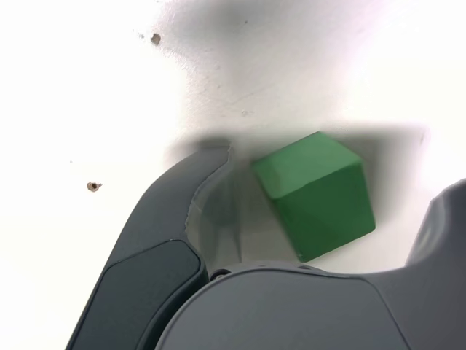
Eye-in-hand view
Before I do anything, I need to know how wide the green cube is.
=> 0.039 m.
